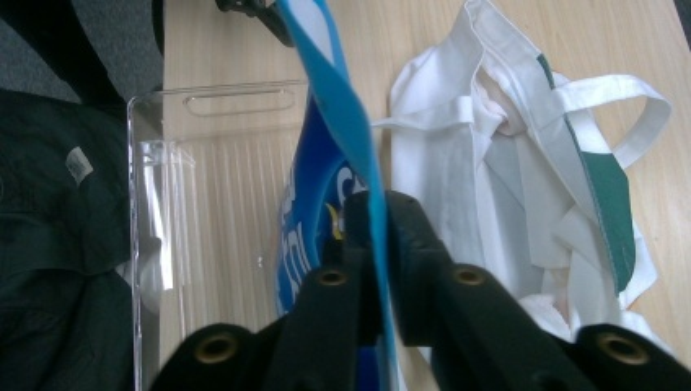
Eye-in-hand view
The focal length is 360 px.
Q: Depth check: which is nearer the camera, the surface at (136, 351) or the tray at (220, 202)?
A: surface at (136, 351)
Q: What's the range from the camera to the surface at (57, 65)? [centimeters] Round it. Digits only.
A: 44
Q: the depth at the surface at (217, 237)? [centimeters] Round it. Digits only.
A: 32
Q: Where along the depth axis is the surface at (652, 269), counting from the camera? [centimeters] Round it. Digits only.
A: 29
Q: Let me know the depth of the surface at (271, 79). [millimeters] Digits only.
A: 355
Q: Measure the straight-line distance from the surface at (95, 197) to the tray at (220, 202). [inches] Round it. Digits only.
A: 6
